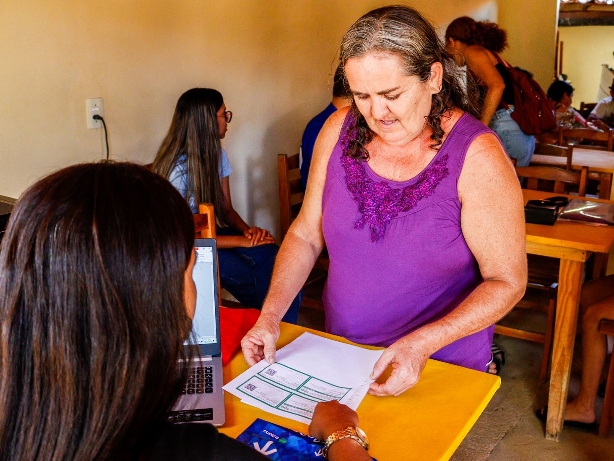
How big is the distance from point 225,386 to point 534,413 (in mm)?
1856

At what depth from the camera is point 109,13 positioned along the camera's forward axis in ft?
8.91

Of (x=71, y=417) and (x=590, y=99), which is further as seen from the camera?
(x=590, y=99)

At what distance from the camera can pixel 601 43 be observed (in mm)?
12950

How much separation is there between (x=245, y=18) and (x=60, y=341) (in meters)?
3.18

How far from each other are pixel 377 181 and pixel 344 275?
0.25m

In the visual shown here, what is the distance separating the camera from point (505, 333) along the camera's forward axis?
2.90m

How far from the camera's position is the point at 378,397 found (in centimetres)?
124

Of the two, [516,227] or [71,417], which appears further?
[516,227]

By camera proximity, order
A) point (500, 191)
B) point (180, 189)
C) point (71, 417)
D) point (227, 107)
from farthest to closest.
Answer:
1. point (227, 107)
2. point (180, 189)
3. point (500, 191)
4. point (71, 417)

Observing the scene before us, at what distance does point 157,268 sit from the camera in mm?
684

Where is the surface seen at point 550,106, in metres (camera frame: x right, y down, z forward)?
(1.75, -0.89, 4.35)

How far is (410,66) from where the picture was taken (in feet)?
4.37

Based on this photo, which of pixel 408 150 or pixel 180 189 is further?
pixel 180 189

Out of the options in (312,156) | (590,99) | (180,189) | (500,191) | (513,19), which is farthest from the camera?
(590,99)

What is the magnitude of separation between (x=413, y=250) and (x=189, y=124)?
175 cm

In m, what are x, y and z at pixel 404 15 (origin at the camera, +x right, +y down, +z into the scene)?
(0.21, -0.47, 1.33)

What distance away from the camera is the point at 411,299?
1.48 meters

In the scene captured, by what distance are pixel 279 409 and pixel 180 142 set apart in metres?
1.94

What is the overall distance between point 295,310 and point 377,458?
1703 millimetres

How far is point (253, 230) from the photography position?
9.78 ft

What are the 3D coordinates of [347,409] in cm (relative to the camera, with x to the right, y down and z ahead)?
(7, 32, 108)

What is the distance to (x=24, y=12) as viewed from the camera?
2.37 meters
